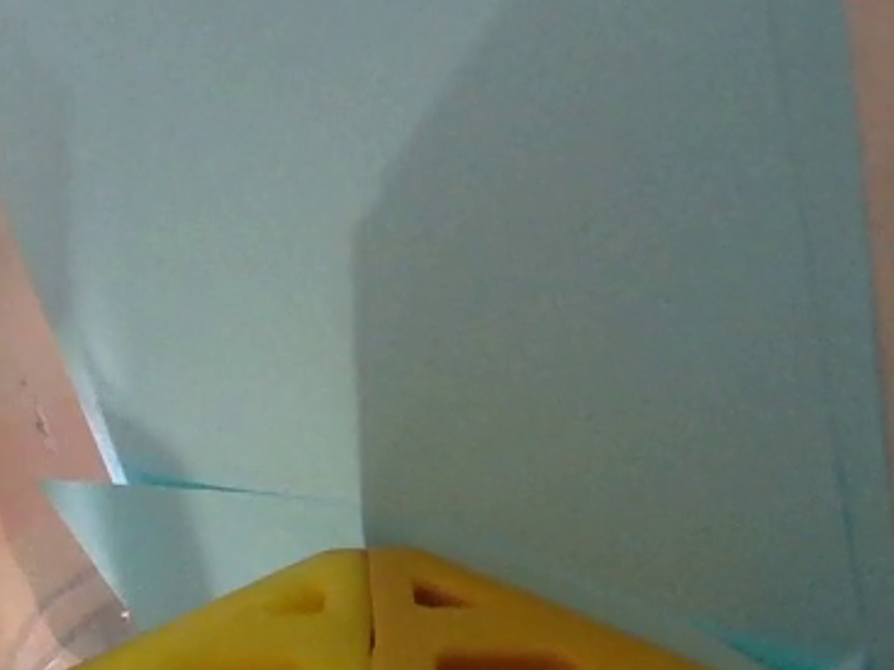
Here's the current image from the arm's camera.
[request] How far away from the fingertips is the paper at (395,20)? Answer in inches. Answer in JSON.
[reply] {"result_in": 2.3}
